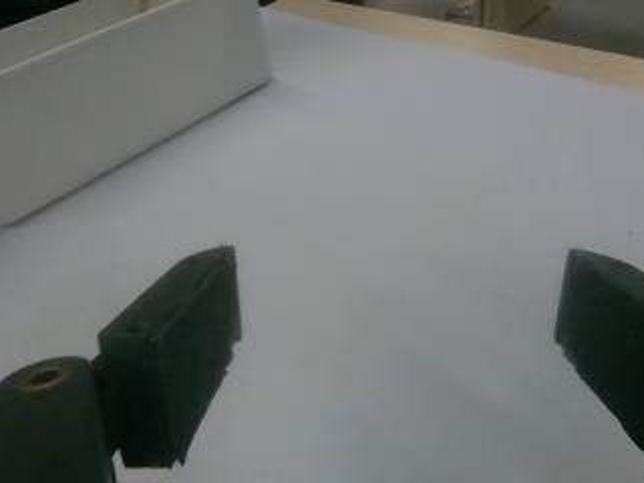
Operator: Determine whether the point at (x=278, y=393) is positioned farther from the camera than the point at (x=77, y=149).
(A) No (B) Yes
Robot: (A) No
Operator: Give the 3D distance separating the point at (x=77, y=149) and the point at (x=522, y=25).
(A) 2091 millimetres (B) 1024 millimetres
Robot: (A) 2091 millimetres
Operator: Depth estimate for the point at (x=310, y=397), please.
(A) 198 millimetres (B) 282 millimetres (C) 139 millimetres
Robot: (A) 198 millimetres
